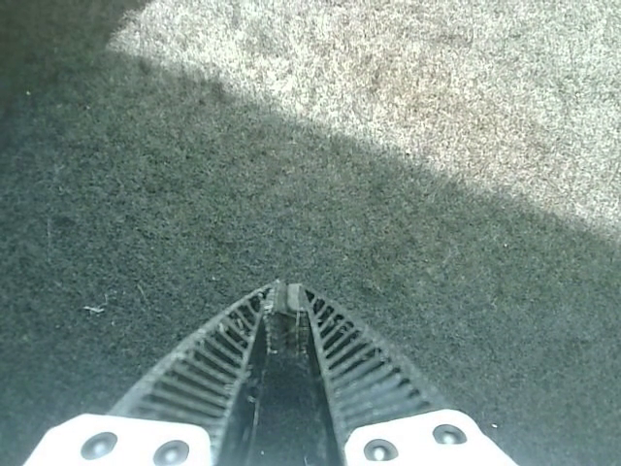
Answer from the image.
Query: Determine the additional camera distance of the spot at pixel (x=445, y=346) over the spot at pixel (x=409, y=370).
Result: Approximately 4.5 cm
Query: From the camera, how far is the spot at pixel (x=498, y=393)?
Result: Approximately 14.1 cm
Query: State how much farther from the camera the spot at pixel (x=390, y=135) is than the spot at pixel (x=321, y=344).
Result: Approximately 5.2 cm
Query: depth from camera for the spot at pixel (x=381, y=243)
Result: Approximately 15.1 cm
